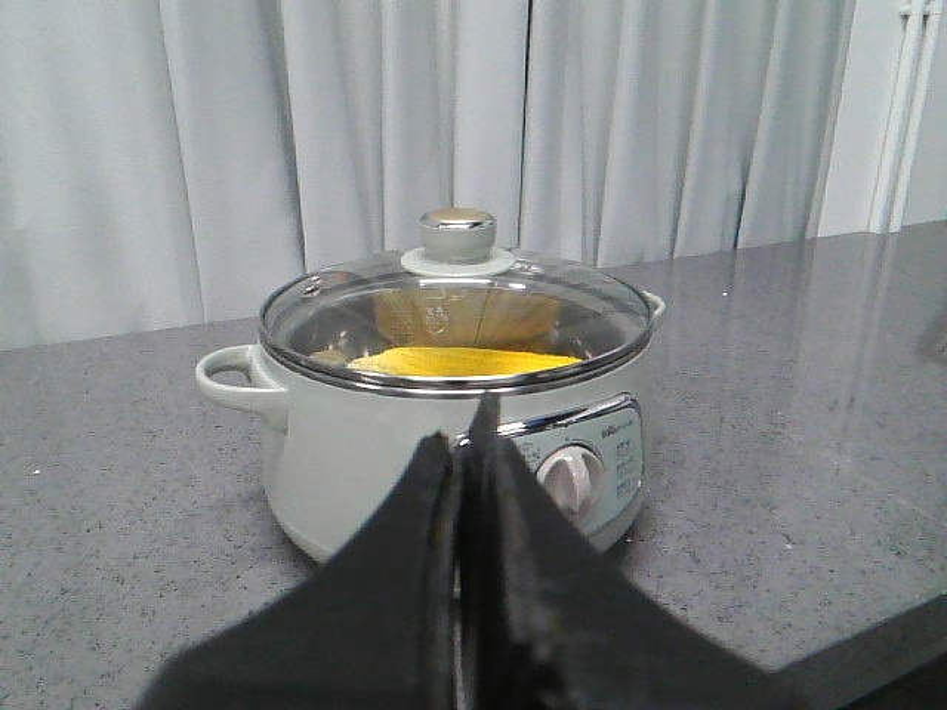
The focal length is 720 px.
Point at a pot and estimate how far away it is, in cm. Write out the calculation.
Location: (363, 392)
Edges: (205, 392), (647, 373)
Span in the image = sqrt((647 - 205)**2 + (392 - 373)**2) = 442 px
Real span ~ 23.7 cm
Depth = focal length * real span / span in the image = 720 * 23.7 / 442 = 38.6 cm
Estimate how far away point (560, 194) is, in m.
0.958
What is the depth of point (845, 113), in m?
1.150
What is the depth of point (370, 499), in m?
0.371
